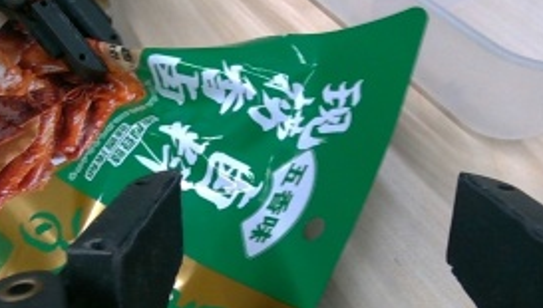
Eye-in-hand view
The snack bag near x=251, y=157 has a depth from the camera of 6.5 in.
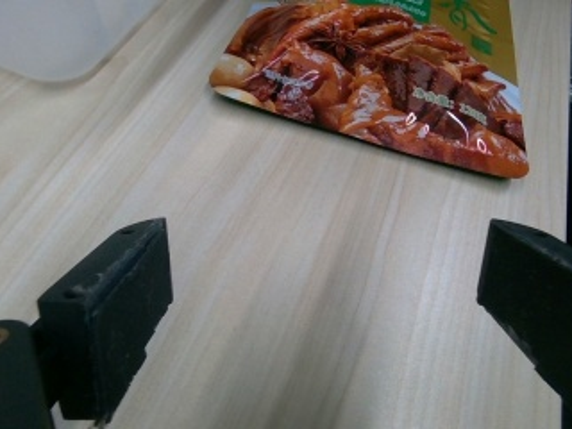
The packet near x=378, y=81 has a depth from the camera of 7.7 in.
